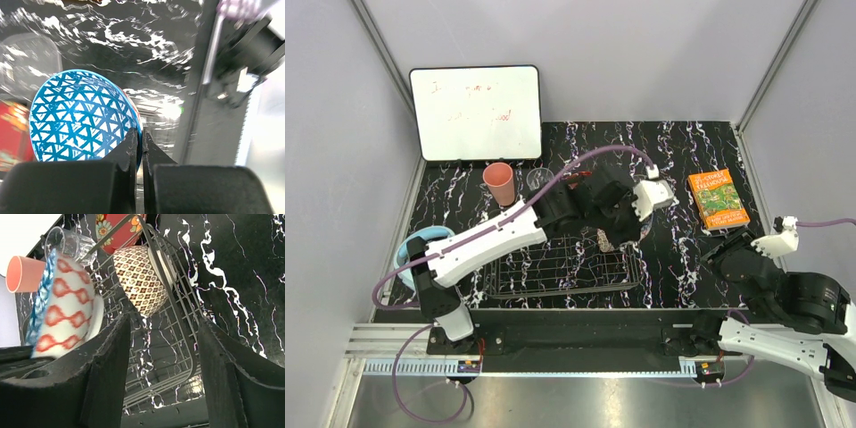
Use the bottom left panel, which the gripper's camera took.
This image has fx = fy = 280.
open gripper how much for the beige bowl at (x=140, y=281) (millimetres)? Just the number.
49
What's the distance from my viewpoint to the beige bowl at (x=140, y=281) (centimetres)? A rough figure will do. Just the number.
38
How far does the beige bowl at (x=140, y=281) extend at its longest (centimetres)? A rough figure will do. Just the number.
10
